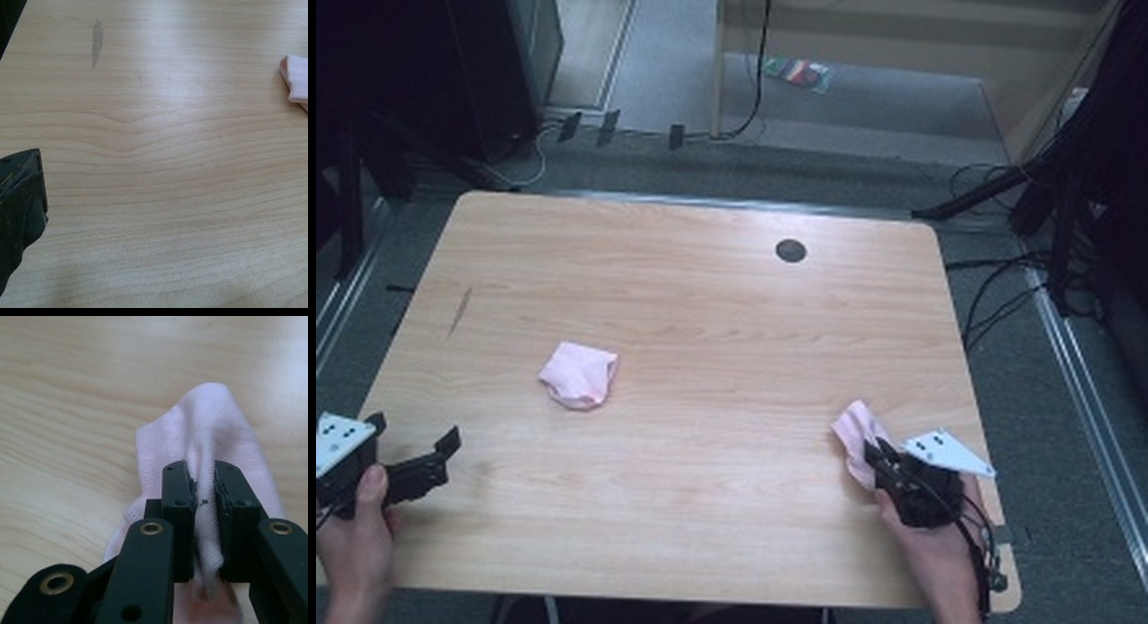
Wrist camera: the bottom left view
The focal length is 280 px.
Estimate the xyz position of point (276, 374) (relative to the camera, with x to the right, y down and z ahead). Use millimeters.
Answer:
(87, -68, 190)

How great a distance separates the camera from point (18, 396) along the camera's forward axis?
0.666ft

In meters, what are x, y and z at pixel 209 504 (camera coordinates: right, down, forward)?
(0.019, 0.011, 0.090)

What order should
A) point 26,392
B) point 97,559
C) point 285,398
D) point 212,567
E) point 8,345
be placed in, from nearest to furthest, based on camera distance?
point 212,567
point 97,559
point 285,398
point 26,392
point 8,345

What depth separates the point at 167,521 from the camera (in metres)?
0.073

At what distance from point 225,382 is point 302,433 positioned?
0.064m

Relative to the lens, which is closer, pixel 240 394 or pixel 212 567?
pixel 212 567

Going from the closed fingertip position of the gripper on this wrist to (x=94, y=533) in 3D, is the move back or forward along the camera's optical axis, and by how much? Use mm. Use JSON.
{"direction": "forward", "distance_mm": 25}

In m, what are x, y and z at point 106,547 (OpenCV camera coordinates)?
(-0.020, 0.034, 0.125)

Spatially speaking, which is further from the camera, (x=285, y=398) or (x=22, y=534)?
(x=285, y=398)

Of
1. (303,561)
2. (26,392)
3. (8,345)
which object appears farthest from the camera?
(8,345)

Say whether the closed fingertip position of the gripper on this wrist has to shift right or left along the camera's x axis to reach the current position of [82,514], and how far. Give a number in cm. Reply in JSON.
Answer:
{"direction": "left", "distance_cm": 5.3}

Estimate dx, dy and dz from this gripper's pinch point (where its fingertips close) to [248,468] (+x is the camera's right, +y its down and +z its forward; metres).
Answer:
(0.025, -0.009, 0.011)

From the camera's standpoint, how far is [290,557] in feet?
0.189

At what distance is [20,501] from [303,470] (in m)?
0.152

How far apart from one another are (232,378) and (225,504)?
13.9 centimetres

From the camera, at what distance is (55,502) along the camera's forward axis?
0.149m

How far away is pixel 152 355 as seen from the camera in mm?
217

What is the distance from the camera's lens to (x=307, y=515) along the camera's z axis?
0.424 ft

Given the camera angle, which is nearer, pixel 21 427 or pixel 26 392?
pixel 21 427

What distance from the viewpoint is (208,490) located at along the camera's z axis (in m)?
0.094

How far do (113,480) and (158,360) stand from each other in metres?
0.110

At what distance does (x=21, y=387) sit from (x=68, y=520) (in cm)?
12.0

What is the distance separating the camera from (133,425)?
175 millimetres

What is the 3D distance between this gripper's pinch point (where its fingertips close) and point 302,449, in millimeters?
80

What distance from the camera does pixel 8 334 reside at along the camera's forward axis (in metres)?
0.255

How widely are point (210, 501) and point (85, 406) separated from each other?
12.9cm
